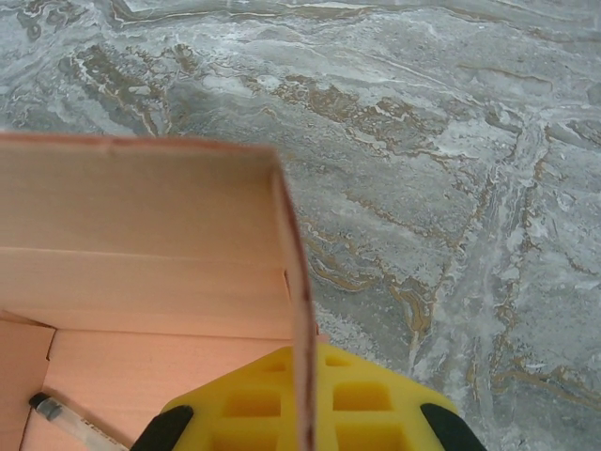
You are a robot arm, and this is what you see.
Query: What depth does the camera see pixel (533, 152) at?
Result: 9.5 inches
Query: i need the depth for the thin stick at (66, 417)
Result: 7.2 inches
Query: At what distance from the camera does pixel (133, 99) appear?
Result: 10.3 inches
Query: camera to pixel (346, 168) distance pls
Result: 9.4 inches
